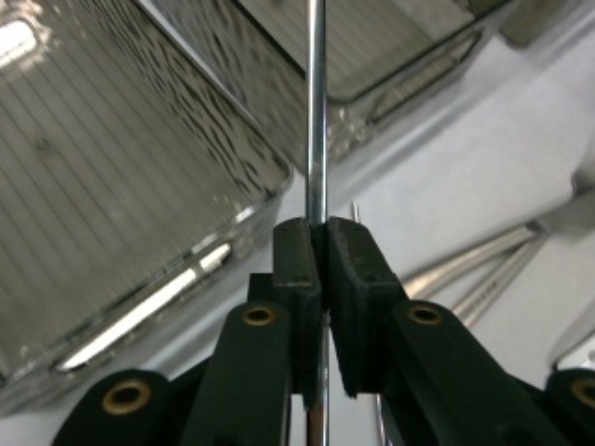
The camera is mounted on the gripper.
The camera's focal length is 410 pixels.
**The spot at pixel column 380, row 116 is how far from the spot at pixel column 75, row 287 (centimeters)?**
19.0 cm

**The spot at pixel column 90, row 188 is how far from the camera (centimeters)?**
22.8 cm

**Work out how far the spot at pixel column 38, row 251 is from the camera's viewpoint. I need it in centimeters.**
21.2 cm

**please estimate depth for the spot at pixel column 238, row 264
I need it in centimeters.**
22.4 cm

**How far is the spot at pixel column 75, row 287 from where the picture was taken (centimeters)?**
20.9 cm

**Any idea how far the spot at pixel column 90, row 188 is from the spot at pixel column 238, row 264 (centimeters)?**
9.7 cm

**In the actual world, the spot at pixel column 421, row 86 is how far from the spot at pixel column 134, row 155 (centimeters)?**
17.5 cm

